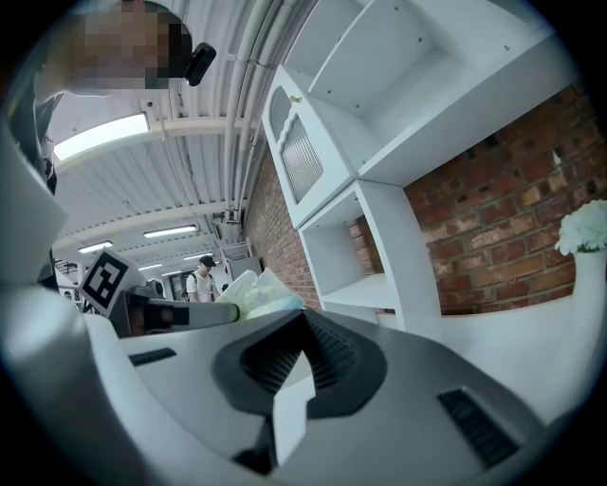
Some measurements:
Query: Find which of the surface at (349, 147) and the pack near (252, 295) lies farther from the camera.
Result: the surface at (349, 147)
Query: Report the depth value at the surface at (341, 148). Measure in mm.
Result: about 272 mm
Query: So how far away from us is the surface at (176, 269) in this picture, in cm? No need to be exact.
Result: about 365 cm
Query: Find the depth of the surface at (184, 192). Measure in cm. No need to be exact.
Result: about 211 cm
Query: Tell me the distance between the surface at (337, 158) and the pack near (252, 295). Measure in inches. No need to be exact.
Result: about 11 in
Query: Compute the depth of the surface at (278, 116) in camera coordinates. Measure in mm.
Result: about 506 mm
